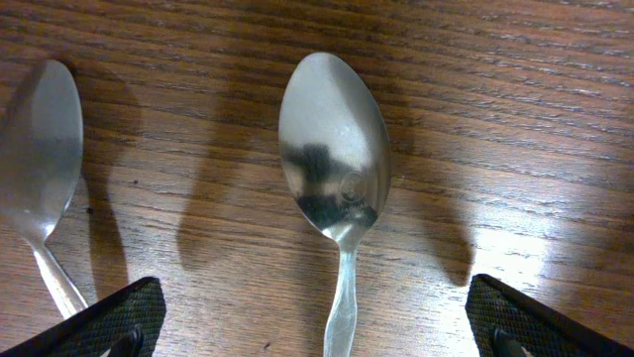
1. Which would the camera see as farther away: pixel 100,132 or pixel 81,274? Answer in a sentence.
When pixel 100,132 and pixel 81,274 are compared by camera distance, the farther is pixel 81,274.
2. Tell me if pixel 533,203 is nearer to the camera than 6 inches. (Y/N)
Y
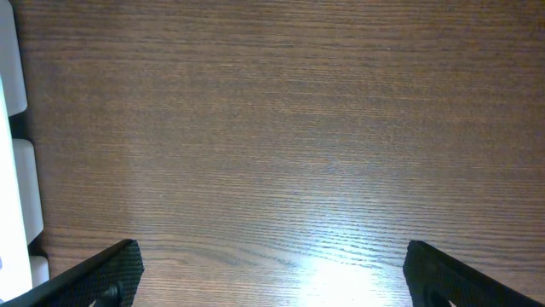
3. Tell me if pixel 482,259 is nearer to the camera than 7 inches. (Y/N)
N
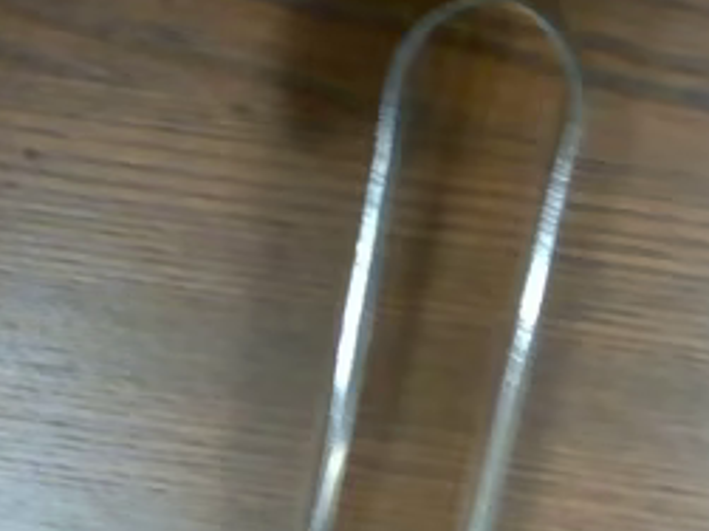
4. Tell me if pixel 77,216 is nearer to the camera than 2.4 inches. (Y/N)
N
